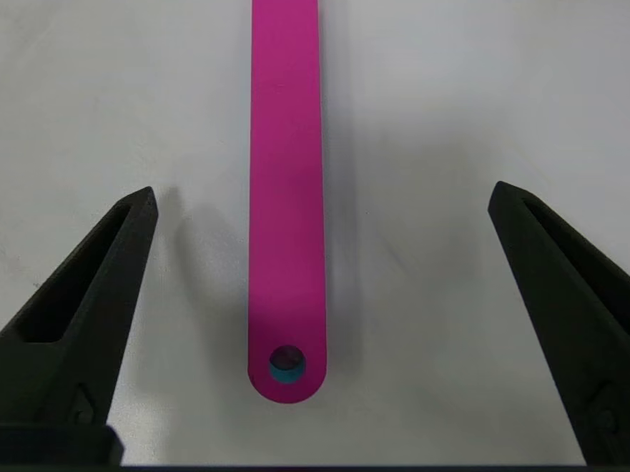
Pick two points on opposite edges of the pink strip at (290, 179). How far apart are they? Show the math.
Physical size ~ 2.0 cm
Opposite edges: (250, 179), (322, 179)
Size in the image = 322 - 250 = 72 px
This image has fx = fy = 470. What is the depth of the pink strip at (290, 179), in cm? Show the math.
Depth = focal length * physical size / size in the image = 470 * 2.0 / 72 = 13.1 cm
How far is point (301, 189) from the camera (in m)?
0.126
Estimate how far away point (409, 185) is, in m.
0.142
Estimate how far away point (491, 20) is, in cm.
15.6
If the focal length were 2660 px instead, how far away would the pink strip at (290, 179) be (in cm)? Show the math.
Depth = focal length * physical size / size in the image = 2660 * 2.0 / 72 = 73.9 cm
